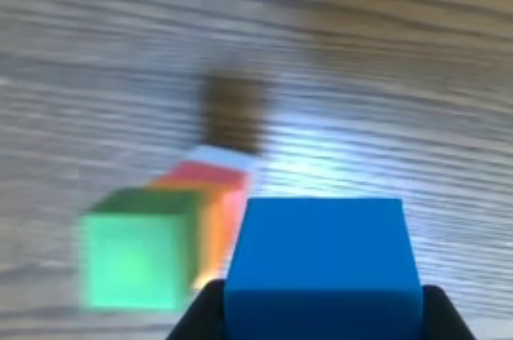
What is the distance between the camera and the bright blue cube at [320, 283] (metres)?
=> About 0.088 metres
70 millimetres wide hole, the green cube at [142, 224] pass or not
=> Yes
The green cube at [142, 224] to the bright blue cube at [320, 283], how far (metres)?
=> About 0.096 metres
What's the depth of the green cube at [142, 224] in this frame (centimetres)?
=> About 17.0 centimetres
